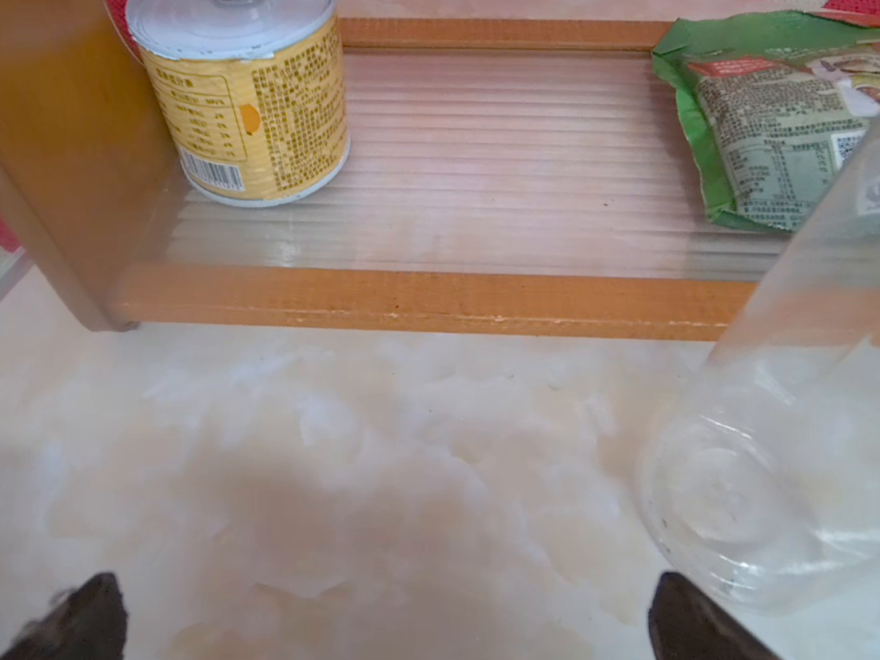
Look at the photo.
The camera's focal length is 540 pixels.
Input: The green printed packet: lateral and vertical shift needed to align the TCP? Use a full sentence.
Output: Before approaching the green printed packet, the arm must first move 16.4 centimetres right and 6.1 centimetres up.
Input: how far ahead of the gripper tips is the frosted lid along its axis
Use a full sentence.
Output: In the pointing direction, the distance still to close between the jaws and the frosted lid is 15.1 centimetres.
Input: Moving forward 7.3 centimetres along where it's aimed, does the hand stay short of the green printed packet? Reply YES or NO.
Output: YES.
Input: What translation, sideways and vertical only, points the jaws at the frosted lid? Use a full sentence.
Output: To center the frosted lid on the tool axis, the gripper moves 5.4 centimetres left and 8.9 centimetres up.
